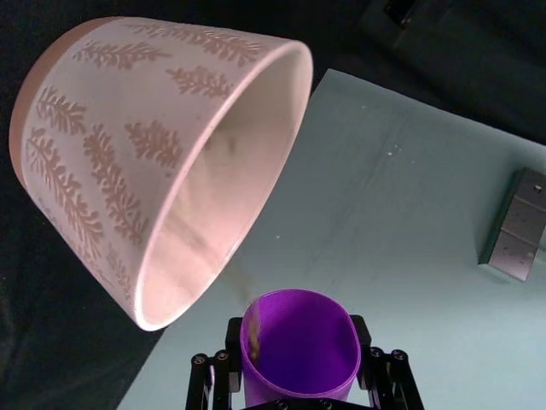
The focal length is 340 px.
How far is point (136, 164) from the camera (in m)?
0.093
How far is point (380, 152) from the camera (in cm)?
83.4
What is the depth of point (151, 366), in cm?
71.9
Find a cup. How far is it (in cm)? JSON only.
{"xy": [299, 346], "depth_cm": 16.4}
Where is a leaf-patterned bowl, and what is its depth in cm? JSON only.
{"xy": [129, 162], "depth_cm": 9.4}
